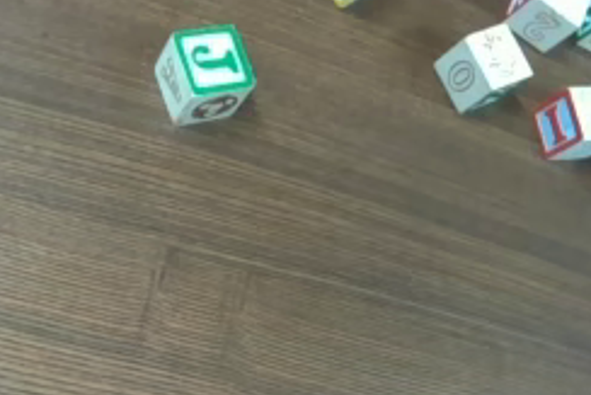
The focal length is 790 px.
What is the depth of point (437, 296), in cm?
36.9
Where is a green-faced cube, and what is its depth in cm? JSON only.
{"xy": [204, 73], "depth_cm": 32.2}
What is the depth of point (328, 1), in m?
0.395
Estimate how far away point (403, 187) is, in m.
0.379
